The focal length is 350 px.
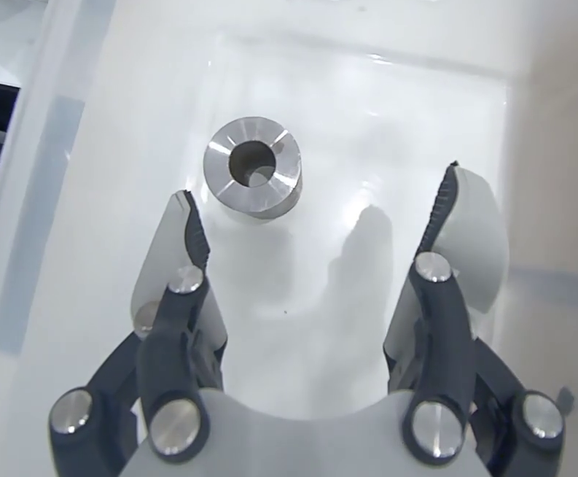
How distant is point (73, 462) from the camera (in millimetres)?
70

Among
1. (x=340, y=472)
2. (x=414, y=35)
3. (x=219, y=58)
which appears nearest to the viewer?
(x=340, y=472)

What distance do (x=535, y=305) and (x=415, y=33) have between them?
0.141m

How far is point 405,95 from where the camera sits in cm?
18.1

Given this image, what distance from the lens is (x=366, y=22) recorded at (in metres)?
0.159

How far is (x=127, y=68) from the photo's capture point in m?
0.135

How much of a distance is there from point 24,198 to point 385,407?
99mm

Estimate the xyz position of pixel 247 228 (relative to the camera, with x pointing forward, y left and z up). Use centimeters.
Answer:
(18.8, 2.3, 0.5)

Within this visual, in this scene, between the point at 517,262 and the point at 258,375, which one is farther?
the point at 258,375

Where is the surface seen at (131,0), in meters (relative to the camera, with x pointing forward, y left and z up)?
(0.121, 0.059, 0.087)

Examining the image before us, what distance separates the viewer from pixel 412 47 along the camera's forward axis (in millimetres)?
170

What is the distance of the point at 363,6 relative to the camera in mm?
146

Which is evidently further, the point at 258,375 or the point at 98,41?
the point at 258,375

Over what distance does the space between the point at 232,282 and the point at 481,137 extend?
156 millimetres

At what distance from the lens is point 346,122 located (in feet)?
0.604

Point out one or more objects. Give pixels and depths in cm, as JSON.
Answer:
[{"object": "steel bushing", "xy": [254, 176], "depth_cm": 14.4}]

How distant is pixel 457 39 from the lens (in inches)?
6.10

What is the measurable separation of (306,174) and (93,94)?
10.3 centimetres
